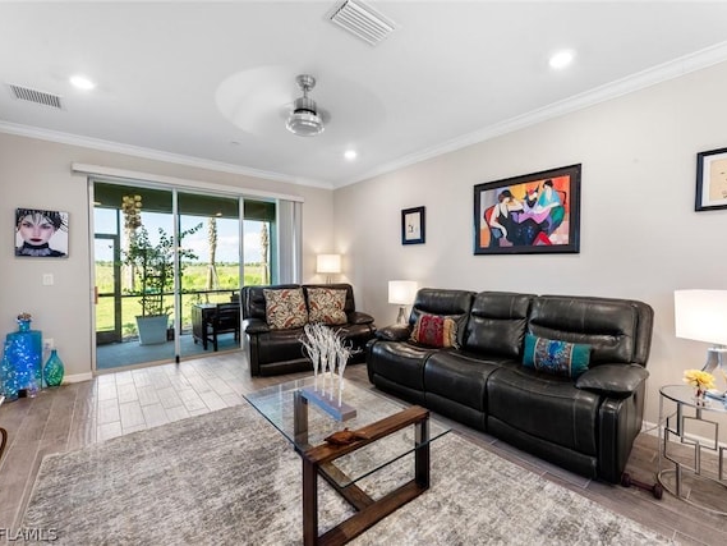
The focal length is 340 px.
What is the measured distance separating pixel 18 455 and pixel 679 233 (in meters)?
4.73

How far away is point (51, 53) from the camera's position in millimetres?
2339

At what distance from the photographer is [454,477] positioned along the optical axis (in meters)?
2.02

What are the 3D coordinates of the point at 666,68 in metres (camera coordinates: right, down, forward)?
(2.15, -1.44, 2.35)

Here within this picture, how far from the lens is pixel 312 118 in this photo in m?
2.72

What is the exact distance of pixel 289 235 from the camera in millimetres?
5564

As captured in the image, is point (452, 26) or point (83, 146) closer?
point (452, 26)

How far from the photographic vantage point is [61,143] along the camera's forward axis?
3791mm

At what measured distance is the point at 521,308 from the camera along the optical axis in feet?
9.64

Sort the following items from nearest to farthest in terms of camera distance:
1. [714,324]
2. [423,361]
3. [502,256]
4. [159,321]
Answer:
[714,324], [423,361], [502,256], [159,321]

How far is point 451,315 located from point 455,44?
228 centimetres

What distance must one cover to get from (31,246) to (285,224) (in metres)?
2.91

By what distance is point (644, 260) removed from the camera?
251cm

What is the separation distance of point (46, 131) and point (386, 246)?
3.94 m

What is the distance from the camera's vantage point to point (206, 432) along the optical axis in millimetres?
2619

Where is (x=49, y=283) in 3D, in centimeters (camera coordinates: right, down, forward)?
(-330, 11, 375)

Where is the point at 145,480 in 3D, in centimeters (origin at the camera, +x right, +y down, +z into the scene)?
(-127, 121, 206)

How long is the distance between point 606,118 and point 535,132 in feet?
1.87

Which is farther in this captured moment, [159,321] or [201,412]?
[159,321]

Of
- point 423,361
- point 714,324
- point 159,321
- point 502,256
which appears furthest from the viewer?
point 159,321

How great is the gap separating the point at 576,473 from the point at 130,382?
4163mm

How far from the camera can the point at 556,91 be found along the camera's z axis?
107 inches

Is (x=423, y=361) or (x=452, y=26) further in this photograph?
(x=423, y=361)
